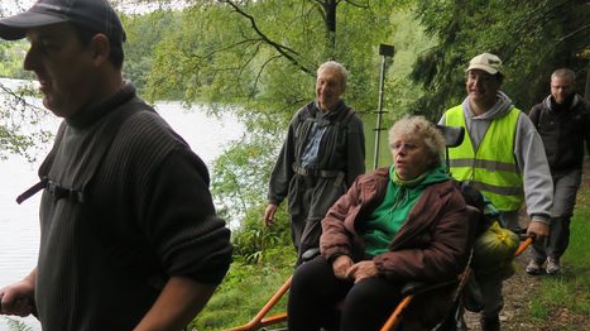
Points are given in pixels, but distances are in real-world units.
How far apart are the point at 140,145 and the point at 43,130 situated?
398 inches

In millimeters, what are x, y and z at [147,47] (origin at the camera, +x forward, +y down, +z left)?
(13977, -3034, 3803)

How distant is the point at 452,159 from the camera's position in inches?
165

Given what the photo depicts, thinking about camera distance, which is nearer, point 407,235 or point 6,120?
point 407,235

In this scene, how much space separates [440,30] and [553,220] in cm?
876

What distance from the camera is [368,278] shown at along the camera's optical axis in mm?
2896

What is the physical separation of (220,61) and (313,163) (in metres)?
10.5

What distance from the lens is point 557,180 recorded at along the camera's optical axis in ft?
20.1

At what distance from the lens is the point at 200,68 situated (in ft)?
46.2

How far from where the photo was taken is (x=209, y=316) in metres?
5.39

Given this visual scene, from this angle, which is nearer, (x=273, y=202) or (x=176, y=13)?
(x=273, y=202)

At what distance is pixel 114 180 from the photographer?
1.33 m

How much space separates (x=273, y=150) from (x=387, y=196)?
10.6m

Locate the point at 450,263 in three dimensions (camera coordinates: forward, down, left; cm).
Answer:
(294, 52, -83)

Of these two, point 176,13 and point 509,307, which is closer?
point 509,307

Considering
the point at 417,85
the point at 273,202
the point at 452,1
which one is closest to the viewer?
the point at 273,202

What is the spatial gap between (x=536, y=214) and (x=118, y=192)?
10.3 ft

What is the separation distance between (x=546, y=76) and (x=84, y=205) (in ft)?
53.0

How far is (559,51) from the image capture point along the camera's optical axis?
51.1 ft

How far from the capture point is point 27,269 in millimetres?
11516

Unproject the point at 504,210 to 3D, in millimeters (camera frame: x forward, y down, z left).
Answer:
(4095, 333, -1546)

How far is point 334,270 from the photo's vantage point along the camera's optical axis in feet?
10.2

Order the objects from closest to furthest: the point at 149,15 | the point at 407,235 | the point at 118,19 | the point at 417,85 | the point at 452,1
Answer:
the point at 118,19, the point at 407,235, the point at 452,1, the point at 149,15, the point at 417,85
